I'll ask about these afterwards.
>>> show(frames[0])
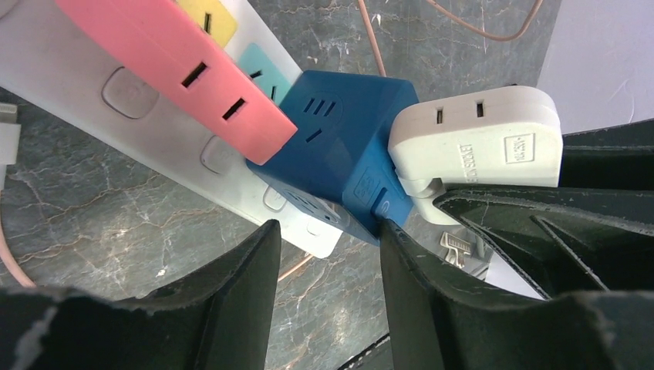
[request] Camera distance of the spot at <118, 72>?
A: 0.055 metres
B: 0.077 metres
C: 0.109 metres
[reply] C
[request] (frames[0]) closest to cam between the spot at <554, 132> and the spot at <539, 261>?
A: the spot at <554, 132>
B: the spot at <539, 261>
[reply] A
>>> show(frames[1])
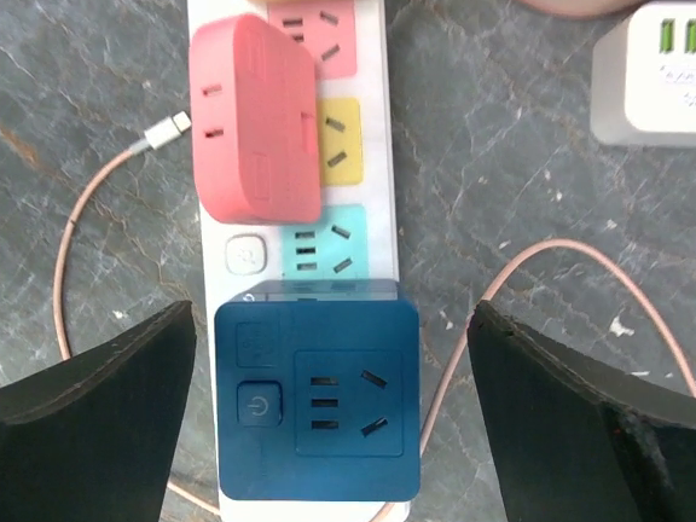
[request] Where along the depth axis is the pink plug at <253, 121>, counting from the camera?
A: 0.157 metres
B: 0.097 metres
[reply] A
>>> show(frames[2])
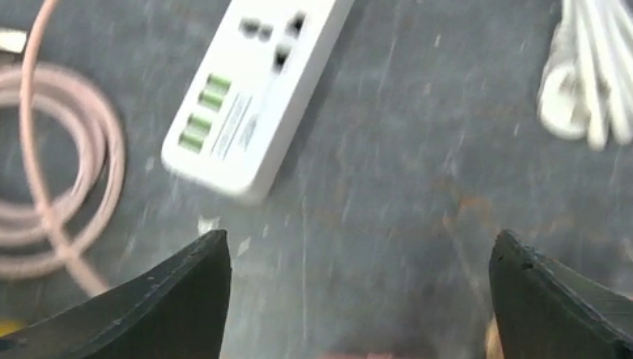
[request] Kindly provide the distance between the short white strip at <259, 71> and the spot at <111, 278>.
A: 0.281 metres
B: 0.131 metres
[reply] B
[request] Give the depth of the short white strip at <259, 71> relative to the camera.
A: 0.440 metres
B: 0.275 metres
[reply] B
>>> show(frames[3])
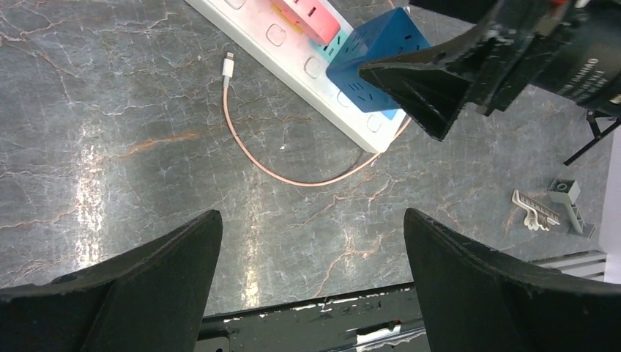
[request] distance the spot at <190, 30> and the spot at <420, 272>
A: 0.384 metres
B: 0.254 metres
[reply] B
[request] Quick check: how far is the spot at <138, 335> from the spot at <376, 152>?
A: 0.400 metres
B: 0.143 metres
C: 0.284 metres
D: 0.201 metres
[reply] C
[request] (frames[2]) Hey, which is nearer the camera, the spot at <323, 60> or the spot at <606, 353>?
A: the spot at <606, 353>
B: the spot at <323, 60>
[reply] A
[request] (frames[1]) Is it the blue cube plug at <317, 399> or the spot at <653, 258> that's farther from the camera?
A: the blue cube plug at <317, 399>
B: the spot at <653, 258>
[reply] B
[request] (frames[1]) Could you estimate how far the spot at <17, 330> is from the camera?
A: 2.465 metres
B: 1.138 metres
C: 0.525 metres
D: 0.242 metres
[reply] D
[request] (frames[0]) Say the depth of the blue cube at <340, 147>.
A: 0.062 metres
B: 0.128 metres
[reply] B
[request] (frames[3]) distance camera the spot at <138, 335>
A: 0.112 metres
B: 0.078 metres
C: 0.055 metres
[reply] B
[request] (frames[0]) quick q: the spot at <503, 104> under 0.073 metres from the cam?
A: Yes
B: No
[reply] B
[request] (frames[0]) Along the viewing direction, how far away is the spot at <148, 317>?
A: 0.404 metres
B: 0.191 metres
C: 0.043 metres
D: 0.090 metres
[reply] C
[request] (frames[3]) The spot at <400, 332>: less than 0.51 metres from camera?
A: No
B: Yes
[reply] B
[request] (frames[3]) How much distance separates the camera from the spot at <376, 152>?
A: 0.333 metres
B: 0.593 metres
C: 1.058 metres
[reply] A
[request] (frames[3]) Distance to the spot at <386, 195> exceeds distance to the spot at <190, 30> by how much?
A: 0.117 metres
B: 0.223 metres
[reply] A
